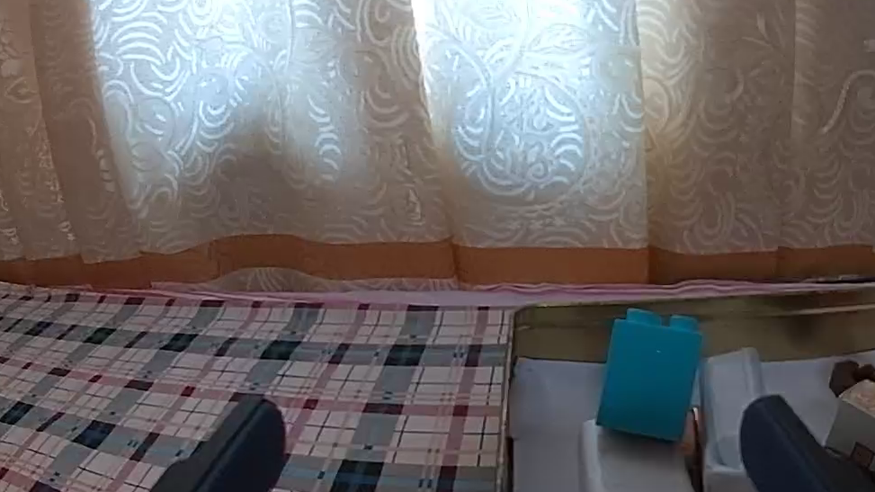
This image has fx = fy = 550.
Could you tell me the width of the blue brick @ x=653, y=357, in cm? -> 3.1 centimetres
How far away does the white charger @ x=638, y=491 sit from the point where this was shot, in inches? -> 6.4 inches
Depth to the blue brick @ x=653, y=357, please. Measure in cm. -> 17.9 centimetres
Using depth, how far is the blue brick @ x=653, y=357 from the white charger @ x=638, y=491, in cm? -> 4.6 centimetres
